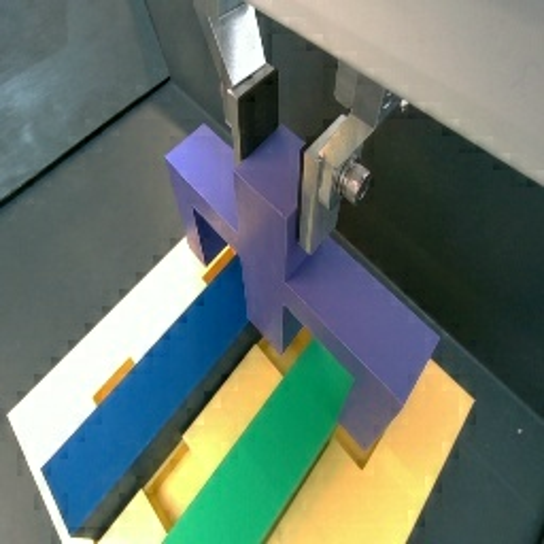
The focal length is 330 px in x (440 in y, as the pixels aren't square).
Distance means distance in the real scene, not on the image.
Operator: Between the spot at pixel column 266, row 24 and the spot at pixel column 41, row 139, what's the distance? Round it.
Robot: approximately 29 cm
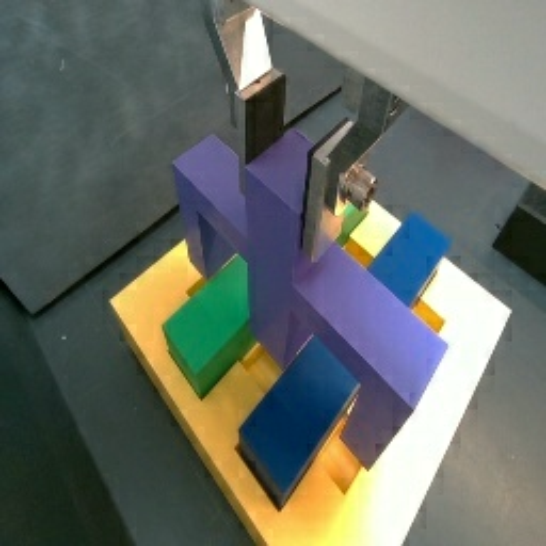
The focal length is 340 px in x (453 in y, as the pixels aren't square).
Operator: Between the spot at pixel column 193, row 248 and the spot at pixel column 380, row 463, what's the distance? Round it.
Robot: approximately 16 cm
